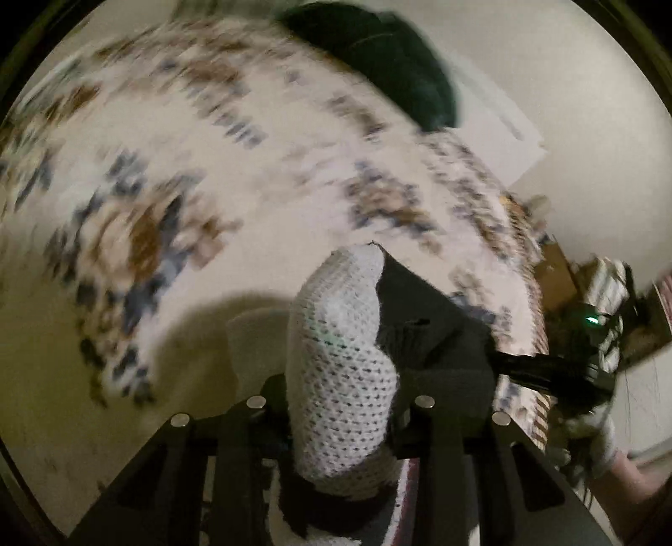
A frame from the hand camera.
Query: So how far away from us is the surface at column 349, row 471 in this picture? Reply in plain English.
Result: Around 2.8 inches.
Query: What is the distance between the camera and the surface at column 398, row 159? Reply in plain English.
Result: Maybe 22.2 inches.
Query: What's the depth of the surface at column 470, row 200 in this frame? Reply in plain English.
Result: Around 30.7 inches.
